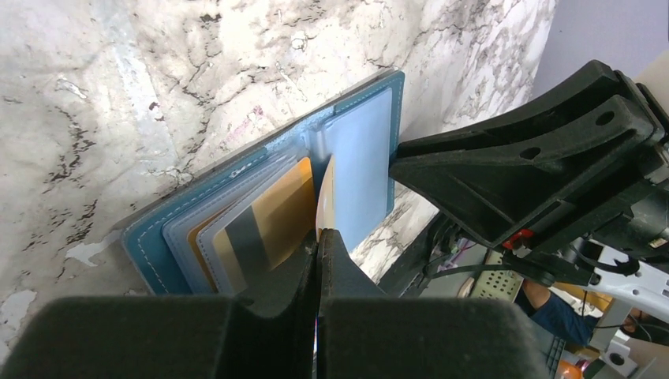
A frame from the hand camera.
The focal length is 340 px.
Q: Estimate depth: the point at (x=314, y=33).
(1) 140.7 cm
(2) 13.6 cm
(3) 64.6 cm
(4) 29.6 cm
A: 2
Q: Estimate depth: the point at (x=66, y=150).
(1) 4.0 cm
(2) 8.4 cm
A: 2
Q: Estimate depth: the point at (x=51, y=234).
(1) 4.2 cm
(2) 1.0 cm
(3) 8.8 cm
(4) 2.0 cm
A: 3
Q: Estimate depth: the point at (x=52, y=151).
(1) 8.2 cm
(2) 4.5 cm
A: 1
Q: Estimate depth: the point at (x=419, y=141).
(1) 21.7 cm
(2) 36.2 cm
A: 1
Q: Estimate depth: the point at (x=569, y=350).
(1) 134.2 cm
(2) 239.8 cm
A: 2
